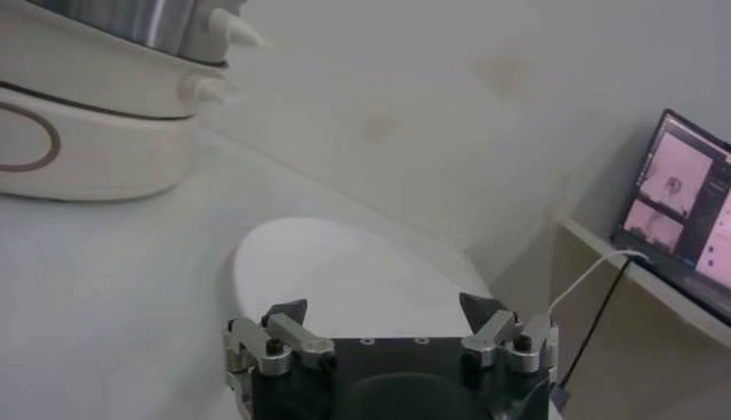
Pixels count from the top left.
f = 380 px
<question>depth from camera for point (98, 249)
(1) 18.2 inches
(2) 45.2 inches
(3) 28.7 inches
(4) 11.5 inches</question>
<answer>4</answer>
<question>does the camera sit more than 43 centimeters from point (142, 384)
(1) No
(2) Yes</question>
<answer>1</answer>
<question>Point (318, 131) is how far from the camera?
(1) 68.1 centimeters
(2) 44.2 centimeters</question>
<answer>1</answer>
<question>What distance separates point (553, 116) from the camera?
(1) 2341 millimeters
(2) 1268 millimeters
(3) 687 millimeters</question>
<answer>3</answer>
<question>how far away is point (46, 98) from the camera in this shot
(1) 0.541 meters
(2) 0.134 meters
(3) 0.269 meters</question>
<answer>3</answer>
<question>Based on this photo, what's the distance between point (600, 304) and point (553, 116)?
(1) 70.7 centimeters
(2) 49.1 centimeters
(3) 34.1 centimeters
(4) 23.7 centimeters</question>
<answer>3</answer>
